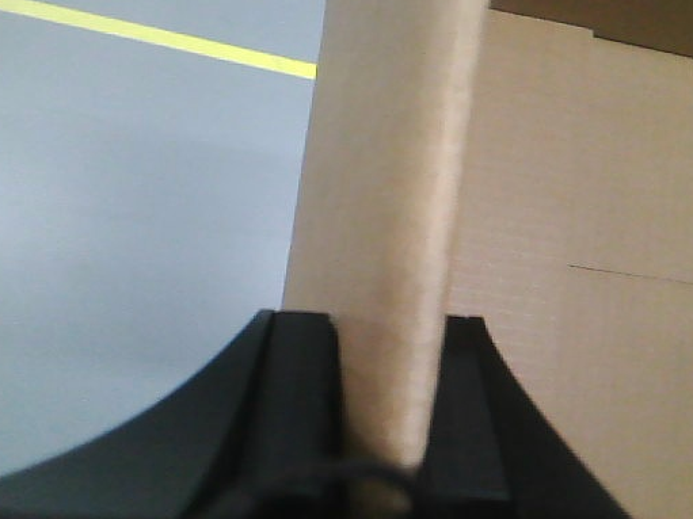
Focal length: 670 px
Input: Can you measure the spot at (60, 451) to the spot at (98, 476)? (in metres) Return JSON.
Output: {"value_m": 1.313}
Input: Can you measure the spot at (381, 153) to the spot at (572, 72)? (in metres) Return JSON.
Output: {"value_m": 0.284}
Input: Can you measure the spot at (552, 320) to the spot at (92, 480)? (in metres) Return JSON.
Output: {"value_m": 0.302}
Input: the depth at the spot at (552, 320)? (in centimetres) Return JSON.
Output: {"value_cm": 33.8}
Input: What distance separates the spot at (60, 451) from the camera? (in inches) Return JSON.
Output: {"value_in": 48.9}
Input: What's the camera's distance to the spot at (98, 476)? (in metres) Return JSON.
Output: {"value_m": 0.066}
